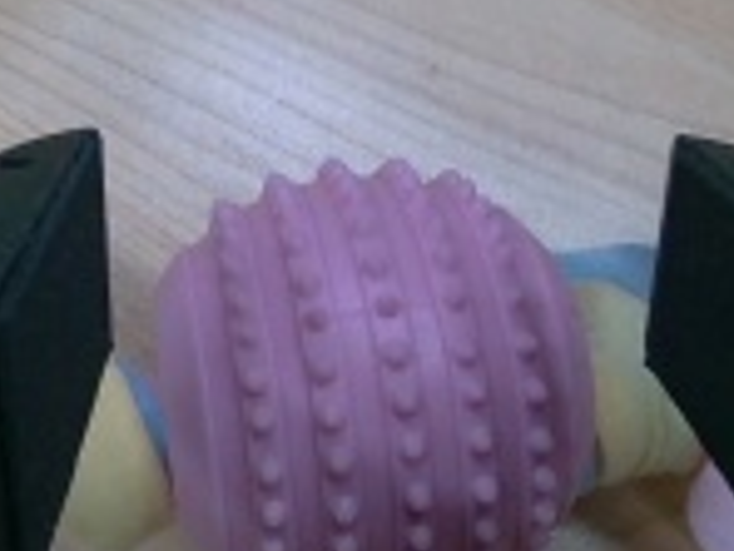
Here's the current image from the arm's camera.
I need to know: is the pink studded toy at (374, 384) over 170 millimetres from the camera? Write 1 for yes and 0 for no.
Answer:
0
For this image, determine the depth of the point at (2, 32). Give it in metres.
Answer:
~0.183 metres
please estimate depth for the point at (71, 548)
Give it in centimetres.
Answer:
~15.8 centimetres
